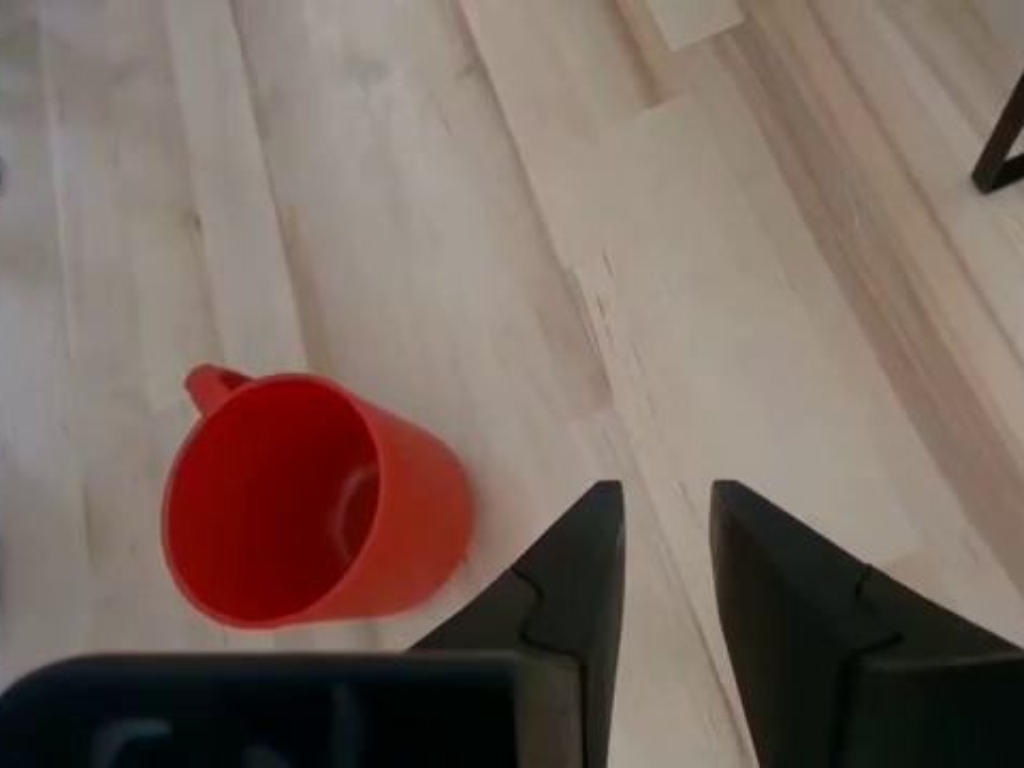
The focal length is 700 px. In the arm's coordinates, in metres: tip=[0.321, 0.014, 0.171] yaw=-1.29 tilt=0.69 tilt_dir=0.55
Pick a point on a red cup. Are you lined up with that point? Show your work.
Red cup: at (314, 510)
Going straight down, the gripper lands at: (736, 567)
Gap right in the image ~ -0.180 m
Gap up in the image ~ 0.024 m
Image right, in the arm's axes = (cos(yaw), sin(yaw)) = (cos(-1.29), sin(-1.29)) = (0.277, -0.961)
Image up, in the arm's axes = (-sin(yaw), cos(yaw)) = (0.961, 0.277)
Move = gap right * image right + gap up * image up = -0.180 * (0.277, -0.961) + 0.024 * (0.961, 0.277) = (-0.027, 0.180) m
Target = tip + move = (0.321, 0.014) + (-0.027, 0.180) = (0.294, 0.194) m
Distance to move = sqrt((-0.027)**2 + 0.180**2) = 0.182 m
Lined up (within 0.02 m)? 0.182 >= 0.02, so no
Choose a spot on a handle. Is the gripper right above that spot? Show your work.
Handle: at (212, 382)
Going straight down, the gripper lands at: (736, 567)
Gap right in the image ~ -0.190 m
Gap up in the image ~ 0.065 m
Image right, in the arm's axes = (cos(yaw), sin(yaw)) = (cos(-1.29), sin(-1.29)) = (0.277, -0.961)
Image up, in the arm's axes = (-sin(yaw), cos(yaw)) = (0.961, 0.277)
Move = gap right * image right + gap up * image up = -0.190 * (0.277, -0.961) + 0.065 * (0.961, 0.277) = (0.010, 0.201) m
Target = tip + move = (0.321, 0.014) + (0.010, 0.201) = (0.331, 0.215) m
Distance to move = sqrt(0.010**2 + 0.201**2) = 0.201 m
Lined up (within 0.02 m)? 0.201 >= 0.02, so no
